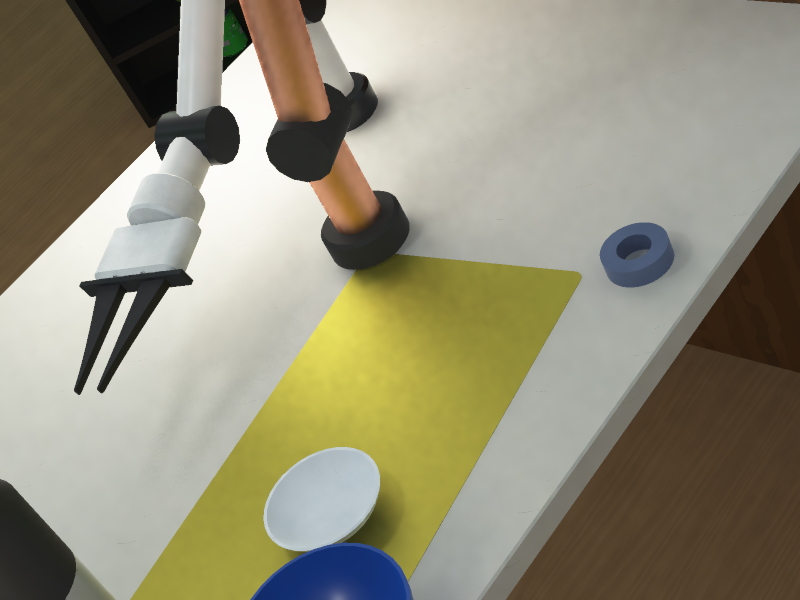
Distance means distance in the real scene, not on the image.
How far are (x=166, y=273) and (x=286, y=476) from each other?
0.22 meters

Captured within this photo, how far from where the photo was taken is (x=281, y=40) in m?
1.27

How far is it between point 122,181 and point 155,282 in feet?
1.56

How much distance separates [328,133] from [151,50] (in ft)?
6.52

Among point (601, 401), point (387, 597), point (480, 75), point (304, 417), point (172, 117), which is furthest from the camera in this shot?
point (480, 75)

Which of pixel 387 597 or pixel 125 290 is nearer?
pixel 387 597

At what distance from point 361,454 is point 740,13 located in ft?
2.08

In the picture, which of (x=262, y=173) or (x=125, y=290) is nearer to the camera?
(x=125, y=290)

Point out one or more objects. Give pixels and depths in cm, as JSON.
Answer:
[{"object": "bowl", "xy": [322, 499], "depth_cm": 122.7}]

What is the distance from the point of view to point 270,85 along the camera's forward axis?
4.304 feet

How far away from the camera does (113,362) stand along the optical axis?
1.27m

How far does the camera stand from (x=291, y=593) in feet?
3.67

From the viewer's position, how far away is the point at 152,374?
1454 millimetres

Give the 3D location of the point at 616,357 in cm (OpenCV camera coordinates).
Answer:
(18.2, 4.8, 121.3)

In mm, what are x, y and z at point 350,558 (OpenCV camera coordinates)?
(-38, 198, 1110)

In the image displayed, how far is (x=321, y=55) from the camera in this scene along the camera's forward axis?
5.173 feet

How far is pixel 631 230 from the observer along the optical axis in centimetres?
128.9

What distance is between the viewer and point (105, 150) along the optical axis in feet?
10.35
